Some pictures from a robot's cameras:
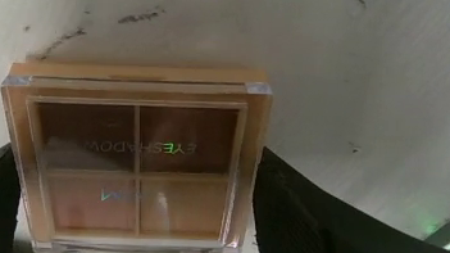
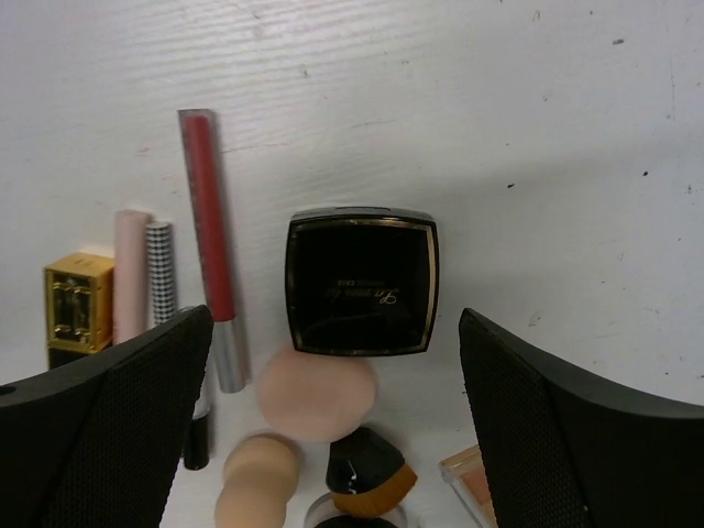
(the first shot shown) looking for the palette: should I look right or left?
left
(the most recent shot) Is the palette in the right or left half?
right
